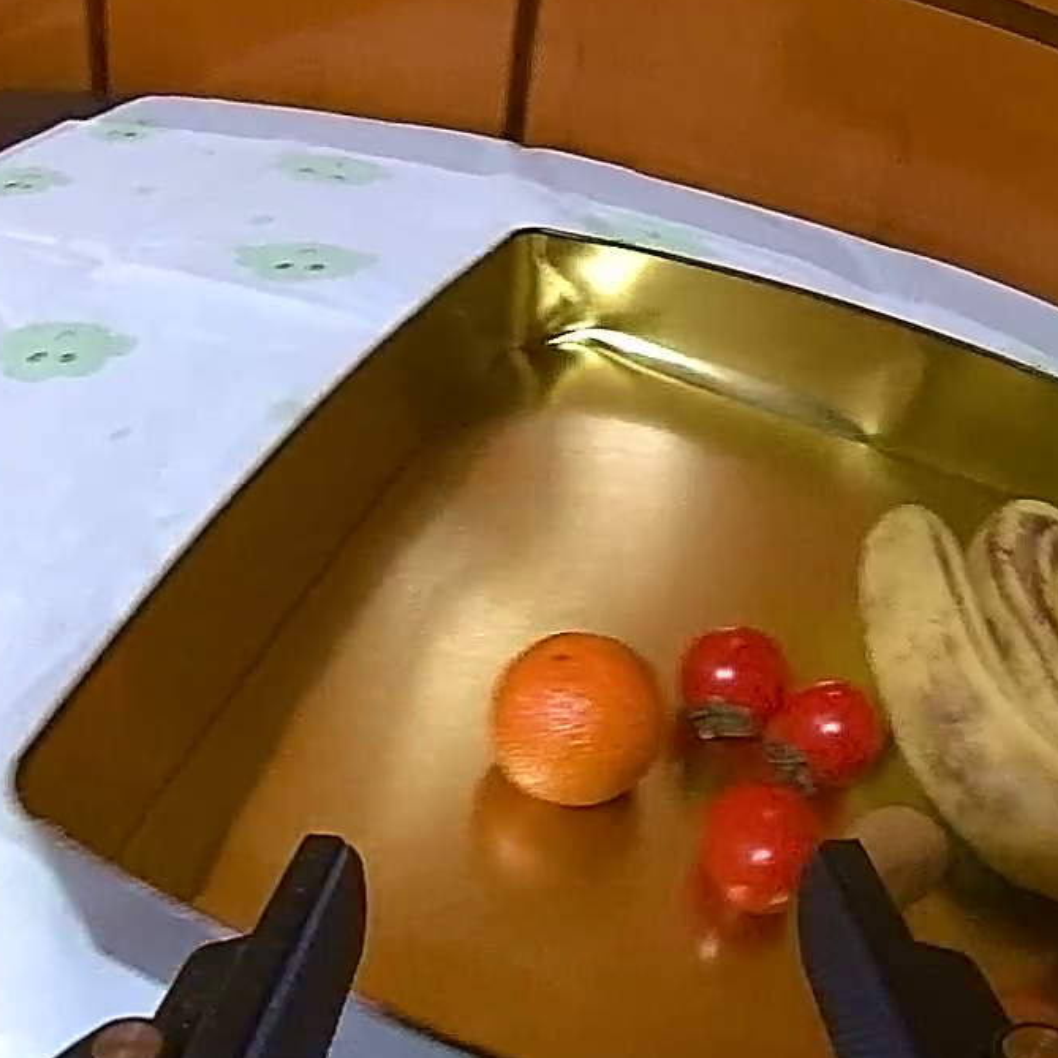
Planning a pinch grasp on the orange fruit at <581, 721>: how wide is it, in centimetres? Something like 3.9 cm.
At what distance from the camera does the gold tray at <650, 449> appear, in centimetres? It's roughly 33.4 cm from the lens.
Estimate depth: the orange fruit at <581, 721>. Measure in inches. About 8.2 in from the camera.
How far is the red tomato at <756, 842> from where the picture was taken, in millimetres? 201 mm from the camera.
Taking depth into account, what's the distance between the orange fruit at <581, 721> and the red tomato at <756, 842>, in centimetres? Around 4.6 cm, point to point.
